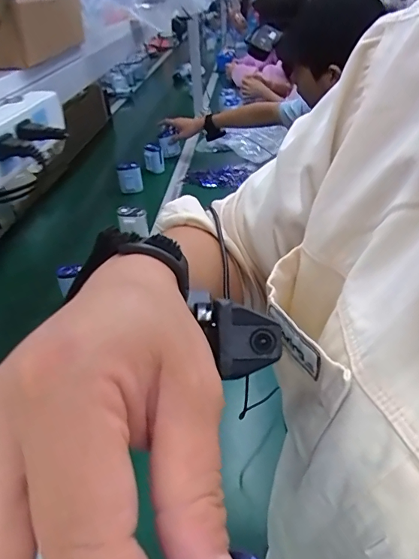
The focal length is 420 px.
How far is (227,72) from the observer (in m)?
2.25

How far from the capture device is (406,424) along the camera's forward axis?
0.15 meters

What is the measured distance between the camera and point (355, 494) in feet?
0.54

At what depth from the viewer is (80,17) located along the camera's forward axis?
0.58 meters

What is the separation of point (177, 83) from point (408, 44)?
250.1 cm

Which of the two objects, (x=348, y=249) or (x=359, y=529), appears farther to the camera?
(x=348, y=249)

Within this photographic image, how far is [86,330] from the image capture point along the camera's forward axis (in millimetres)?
112

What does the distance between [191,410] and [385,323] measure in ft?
0.29

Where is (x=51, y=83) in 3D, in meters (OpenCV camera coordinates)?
(-0.204, -0.253, 0.539)

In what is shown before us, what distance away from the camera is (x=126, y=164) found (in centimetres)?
124.2

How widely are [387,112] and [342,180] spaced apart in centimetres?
3.6

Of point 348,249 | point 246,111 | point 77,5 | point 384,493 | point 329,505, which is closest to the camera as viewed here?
point 384,493

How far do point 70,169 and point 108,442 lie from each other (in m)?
1.61

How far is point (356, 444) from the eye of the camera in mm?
164

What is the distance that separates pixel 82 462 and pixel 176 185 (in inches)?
49.25

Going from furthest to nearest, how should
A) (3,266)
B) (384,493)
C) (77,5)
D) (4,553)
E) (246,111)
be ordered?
(246,111) → (3,266) → (77,5) → (384,493) → (4,553)

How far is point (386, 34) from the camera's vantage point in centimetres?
22.6

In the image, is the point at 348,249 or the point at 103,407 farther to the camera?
the point at 348,249

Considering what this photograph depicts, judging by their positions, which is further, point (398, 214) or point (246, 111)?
point (246, 111)

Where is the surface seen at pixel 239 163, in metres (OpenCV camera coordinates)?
(0.102, -0.389, 1.400)

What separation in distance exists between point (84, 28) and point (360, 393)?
660 mm

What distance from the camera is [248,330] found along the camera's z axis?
17.7 centimetres

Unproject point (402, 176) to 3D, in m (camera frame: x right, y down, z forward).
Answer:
(0.086, -0.046, 0.186)
